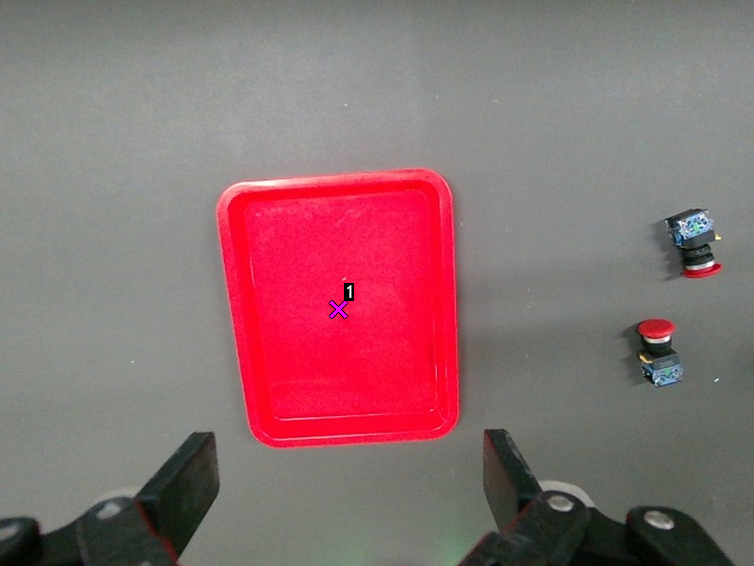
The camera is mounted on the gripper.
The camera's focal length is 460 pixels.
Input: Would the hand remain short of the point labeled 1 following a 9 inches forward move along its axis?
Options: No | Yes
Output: Yes
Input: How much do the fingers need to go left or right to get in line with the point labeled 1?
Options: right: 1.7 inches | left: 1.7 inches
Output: left: 1.7 inches
